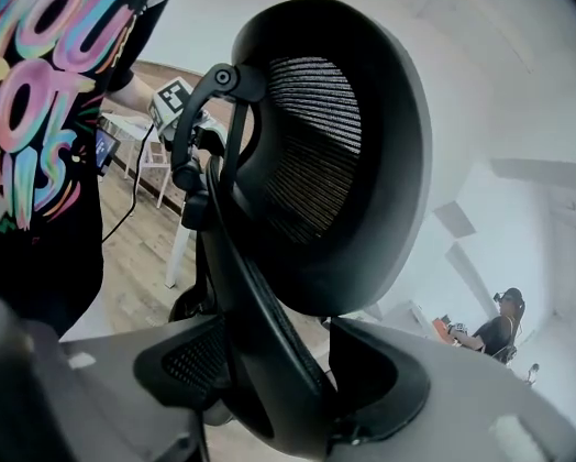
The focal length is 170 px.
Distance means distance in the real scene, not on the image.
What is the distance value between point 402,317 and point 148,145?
2.794 m

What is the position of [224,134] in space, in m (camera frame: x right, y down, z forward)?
(-0.133, -0.209, 0.315)

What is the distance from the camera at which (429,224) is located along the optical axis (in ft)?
3.636

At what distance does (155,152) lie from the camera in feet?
4.004

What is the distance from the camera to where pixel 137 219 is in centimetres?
120.2

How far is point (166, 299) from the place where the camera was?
899 mm

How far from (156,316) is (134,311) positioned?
141mm

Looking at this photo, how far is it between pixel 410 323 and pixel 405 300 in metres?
0.364

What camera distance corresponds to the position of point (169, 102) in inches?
8.14

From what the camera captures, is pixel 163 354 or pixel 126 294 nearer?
pixel 163 354

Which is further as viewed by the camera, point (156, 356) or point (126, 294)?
point (126, 294)

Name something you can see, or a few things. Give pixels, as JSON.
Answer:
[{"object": "backrest", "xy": [336, 154]}]

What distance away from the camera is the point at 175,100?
0.209 m

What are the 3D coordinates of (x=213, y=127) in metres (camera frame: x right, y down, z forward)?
(-0.150, -0.217, 0.293)

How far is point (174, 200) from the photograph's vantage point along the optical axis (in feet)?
5.146

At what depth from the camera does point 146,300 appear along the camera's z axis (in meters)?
0.803

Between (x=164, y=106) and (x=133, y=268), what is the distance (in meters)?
1.213
